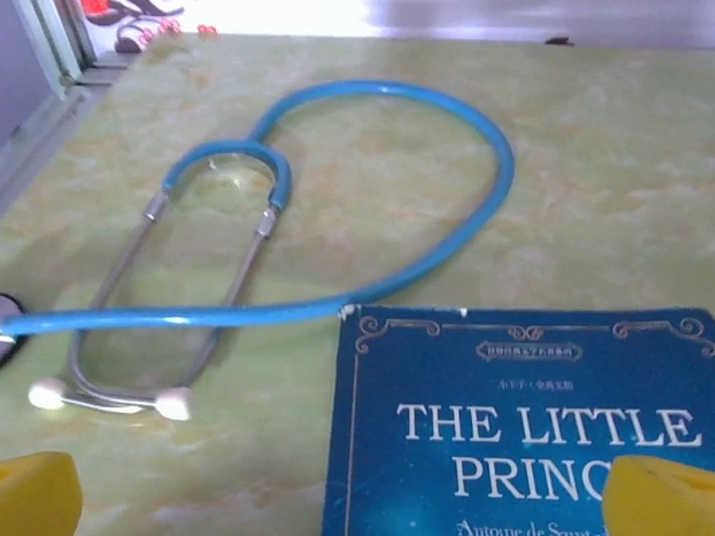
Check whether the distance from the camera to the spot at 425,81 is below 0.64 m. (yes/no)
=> Yes.
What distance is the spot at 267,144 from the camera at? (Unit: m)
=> 0.324 m.
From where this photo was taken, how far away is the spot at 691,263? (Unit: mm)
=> 256 mm.
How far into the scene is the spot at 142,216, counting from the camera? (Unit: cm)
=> 26.6 cm.
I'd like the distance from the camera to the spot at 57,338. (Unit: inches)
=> 8.5 in.
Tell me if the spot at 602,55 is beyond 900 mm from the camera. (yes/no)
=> No.
